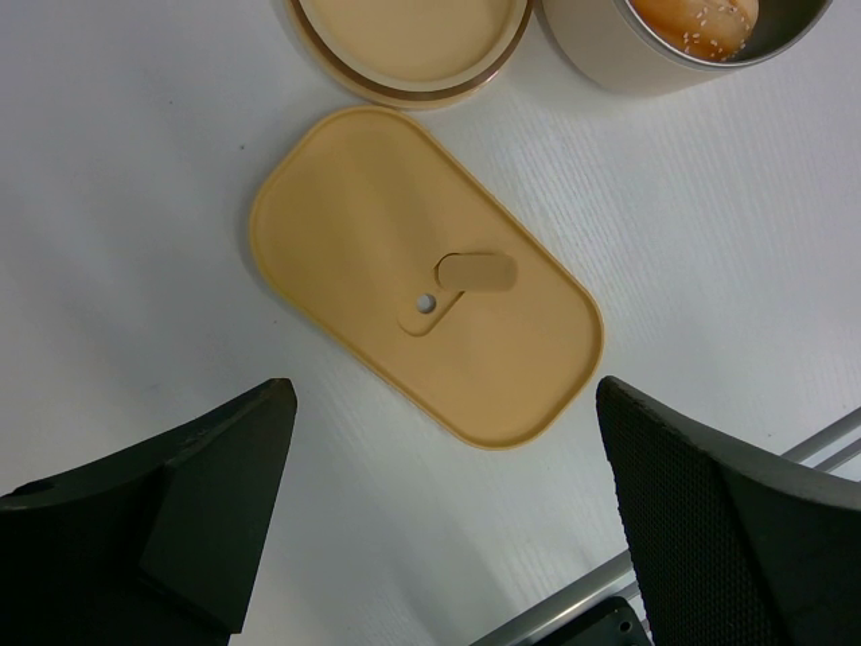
approx. length of the flat oval lid = 18.9 centimeters
the flat oval lid real width = 10.3 centimeters
